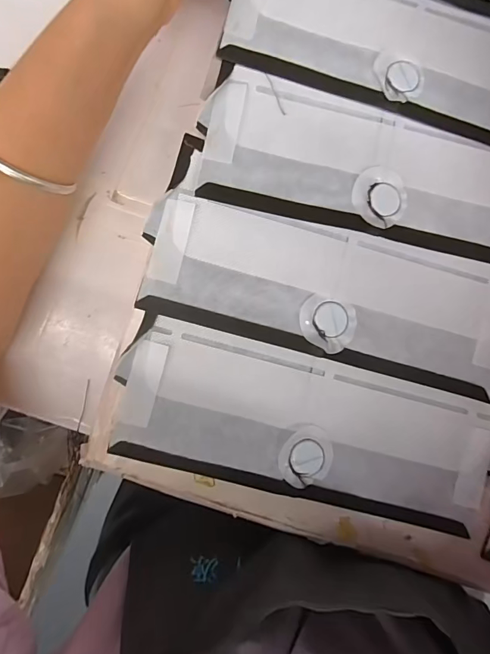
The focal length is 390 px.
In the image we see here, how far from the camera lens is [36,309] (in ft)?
0.824

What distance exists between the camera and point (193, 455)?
0.246 meters

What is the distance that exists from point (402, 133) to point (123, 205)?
187 millimetres

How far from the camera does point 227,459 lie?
25.1 centimetres

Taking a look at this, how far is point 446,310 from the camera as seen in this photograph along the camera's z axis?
26.2cm

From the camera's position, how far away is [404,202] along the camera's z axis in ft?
0.809

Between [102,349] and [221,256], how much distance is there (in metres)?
0.102

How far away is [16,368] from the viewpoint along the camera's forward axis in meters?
0.254

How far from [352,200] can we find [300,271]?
0.181 ft

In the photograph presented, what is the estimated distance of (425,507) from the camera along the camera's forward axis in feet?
0.892

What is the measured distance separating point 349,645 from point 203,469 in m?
0.106

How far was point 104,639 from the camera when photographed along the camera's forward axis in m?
0.223

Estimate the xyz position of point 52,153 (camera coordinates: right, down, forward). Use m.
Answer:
(-0.099, -0.089, 0.184)

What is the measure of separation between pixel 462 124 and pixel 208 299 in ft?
0.652

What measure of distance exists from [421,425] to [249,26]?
0.272 m

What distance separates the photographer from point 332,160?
23.6cm

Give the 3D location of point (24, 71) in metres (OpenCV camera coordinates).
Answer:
(-0.107, -0.123, 0.167)

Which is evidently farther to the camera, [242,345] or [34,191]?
[242,345]

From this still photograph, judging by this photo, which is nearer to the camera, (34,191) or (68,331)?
(34,191)

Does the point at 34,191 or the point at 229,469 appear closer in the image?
the point at 34,191

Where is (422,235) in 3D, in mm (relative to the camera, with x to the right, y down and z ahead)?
(111, -60, 248)
